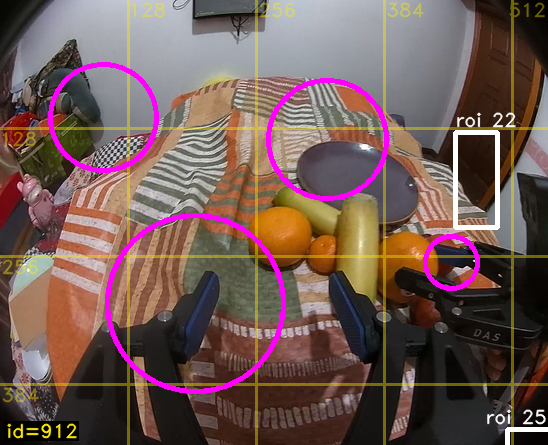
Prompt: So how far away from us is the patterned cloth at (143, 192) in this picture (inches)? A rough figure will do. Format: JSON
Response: {"estimate_in": 9}

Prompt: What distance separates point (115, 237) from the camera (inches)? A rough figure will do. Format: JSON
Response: {"estimate_in": 8}

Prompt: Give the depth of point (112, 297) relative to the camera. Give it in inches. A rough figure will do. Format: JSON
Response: {"estimate_in": 6}

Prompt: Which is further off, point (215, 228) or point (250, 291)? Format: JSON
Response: {"estimate": "point (215, 228)"}

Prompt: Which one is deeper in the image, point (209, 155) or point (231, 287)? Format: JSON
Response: {"estimate": "point (209, 155)"}

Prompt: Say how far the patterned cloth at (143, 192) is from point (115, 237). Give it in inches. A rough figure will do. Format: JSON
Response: {"estimate_in": 3}

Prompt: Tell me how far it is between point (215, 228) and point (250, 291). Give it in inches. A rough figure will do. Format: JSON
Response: {"estimate_in": 3}

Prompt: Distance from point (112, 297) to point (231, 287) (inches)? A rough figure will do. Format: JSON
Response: {"estimate_in": 5}

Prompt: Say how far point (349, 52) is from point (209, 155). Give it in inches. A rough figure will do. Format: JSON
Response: {"estimate_in": 51}

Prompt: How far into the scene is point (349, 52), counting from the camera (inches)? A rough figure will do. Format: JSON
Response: {"estimate_in": 38}

